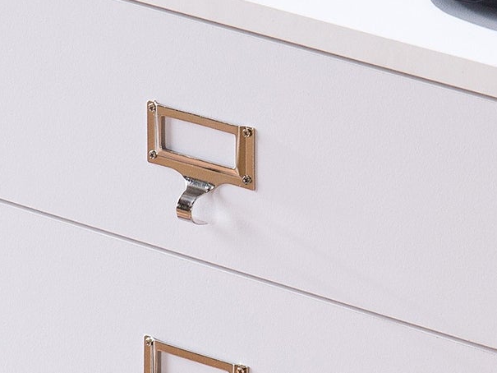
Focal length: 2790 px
<question>If you measured straight from the brass drawer pull at (196,165) to the surface at (250,218) with a ruler, what would you get? Answer in a sentence.</question>
<answer>A straight line from the brass drawer pull at (196,165) to the surface at (250,218) would be 0.04 metres long.</answer>
<question>What depth does the camera see the brass drawer pull at (196,165) at? Answer in a sentence.</question>
<answer>Judging by eye, the brass drawer pull at (196,165) is 1.55 metres from the camera.</answer>
<question>Give me the depth of the surface at (250,218). Answer in a sentence.</question>
<answer>The distance from the camera to the surface at (250,218) is 1.55 metres.</answer>
<question>How far into the scene is the surface at (348,103), counting from the camera? Answer in a sentence.</question>
<answer>The z-distance from the camera to the surface at (348,103) is 1.48 metres.</answer>
